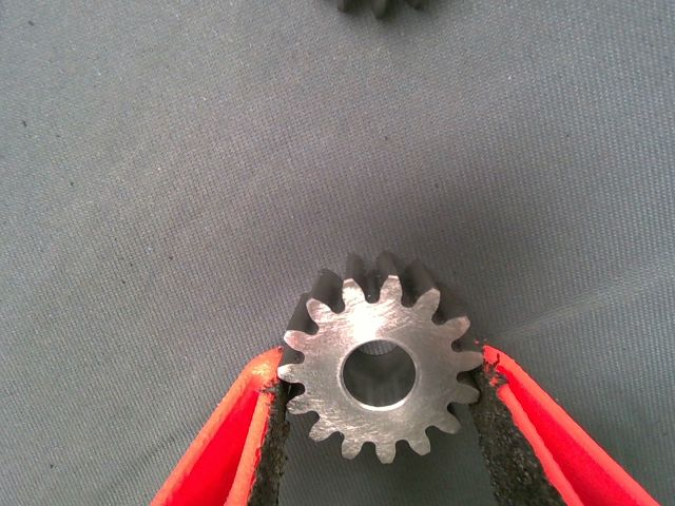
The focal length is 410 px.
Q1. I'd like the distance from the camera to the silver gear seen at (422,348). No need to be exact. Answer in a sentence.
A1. The camera's distance to the silver gear seen at (422,348) comes out to 8 cm.

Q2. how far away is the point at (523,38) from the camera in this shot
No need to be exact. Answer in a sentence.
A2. From where the picture was taken, the point at (523,38) is about 9 cm away.

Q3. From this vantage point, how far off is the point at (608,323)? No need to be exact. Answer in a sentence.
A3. Relative to the camera, the point at (608,323) sits at a depth of 11 cm.

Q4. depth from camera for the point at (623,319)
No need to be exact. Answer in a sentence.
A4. Looking through the camera, the point at (623,319) is about 11 cm away.

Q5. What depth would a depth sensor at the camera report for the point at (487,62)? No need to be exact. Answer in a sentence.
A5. The point at (487,62) lies at roughly 9 cm from the camera.

